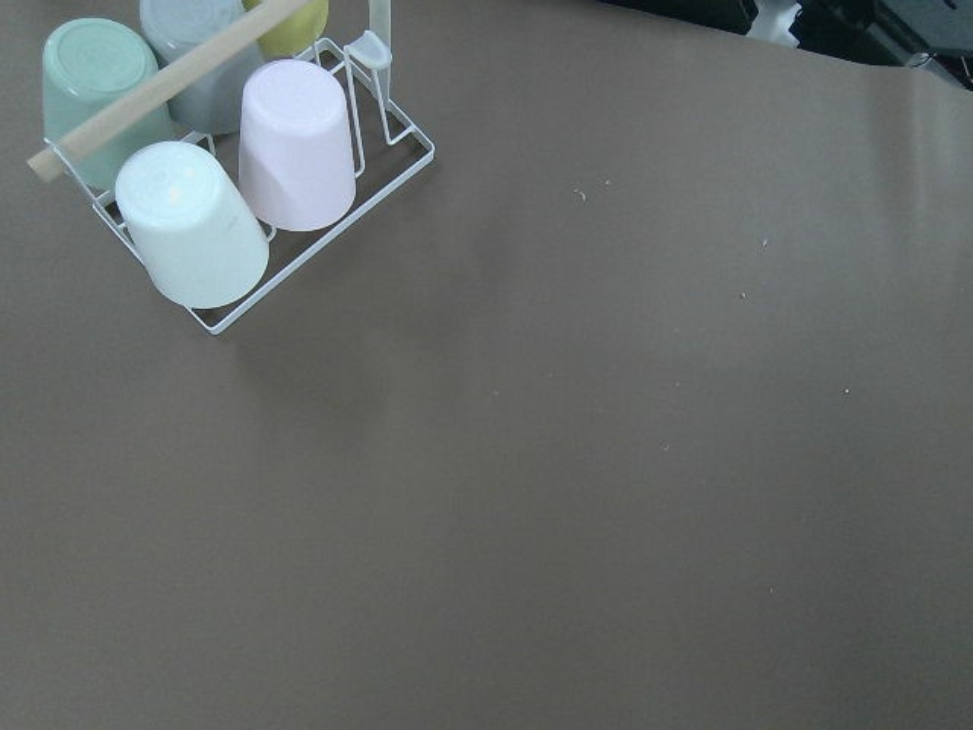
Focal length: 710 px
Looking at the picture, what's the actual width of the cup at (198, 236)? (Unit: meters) Roughly 0.066 meters.
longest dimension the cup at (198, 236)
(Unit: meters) That's around 0.103 meters.
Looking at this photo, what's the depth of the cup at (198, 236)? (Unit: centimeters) The depth is 38.9 centimeters.
